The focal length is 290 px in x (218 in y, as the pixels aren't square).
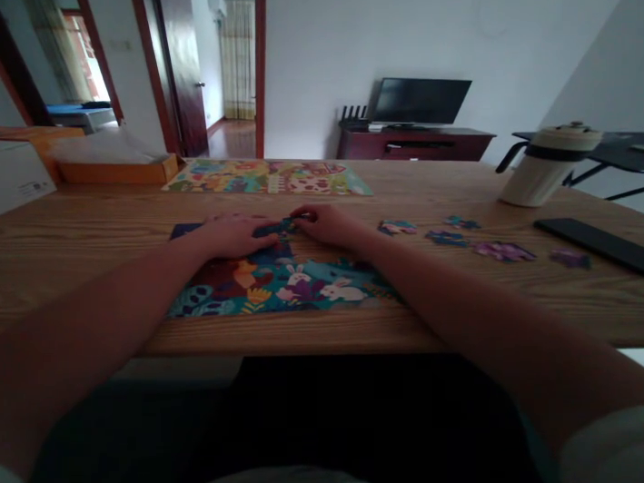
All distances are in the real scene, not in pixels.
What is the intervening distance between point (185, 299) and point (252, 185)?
0.418m

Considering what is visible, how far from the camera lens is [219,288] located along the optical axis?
326mm

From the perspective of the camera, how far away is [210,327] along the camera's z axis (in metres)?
0.273

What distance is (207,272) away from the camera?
34.8cm

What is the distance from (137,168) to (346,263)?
0.518 metres

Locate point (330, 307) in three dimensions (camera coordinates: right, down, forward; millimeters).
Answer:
(7, 95, 326)

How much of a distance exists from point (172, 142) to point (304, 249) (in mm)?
2754

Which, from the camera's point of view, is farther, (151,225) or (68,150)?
(68,150)

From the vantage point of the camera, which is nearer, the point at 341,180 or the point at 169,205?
the point at 169,205

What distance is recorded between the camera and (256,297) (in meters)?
0.322

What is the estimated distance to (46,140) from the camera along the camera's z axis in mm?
488

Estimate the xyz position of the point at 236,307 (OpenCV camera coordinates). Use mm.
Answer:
(-92, 94, 307)

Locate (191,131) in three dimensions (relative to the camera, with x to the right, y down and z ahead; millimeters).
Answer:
(-1395, -1575, 2826)

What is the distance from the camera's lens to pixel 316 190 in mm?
642

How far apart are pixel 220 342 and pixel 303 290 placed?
117mm

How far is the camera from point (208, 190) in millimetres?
587

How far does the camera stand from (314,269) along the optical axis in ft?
1.252

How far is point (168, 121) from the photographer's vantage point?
89.69 inches

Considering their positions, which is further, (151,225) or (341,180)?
(341,180)

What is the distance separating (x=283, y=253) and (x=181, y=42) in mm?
3243

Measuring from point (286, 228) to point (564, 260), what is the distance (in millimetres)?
408
